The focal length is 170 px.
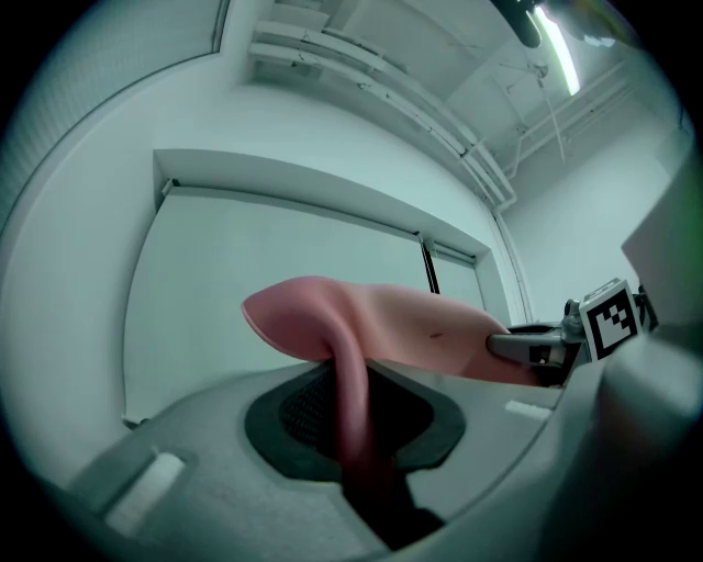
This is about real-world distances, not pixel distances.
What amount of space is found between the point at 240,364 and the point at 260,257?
33.7cm

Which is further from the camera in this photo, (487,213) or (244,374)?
(487,213)

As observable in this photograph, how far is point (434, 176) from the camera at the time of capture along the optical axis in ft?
3.66

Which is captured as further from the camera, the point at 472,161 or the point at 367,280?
the point at 472,161

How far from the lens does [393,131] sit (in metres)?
1.11

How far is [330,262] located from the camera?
0.61 metres

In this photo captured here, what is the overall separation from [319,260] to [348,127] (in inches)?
34.67

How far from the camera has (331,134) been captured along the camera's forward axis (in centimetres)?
68.5

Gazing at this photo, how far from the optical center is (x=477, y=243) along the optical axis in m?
1.10

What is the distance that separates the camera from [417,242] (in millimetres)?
914

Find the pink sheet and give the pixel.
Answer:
(353, 373)

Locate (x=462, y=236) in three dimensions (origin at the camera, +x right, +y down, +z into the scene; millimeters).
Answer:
(791, -295, 1011)

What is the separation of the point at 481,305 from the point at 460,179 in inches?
57.97

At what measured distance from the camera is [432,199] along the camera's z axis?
2.960 feet

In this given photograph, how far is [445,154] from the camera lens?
1.30 meters

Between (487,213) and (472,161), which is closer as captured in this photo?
(472,161)

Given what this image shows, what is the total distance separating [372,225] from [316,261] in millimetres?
361

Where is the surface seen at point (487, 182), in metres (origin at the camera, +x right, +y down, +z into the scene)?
(1.713, -1.200, 1.545)
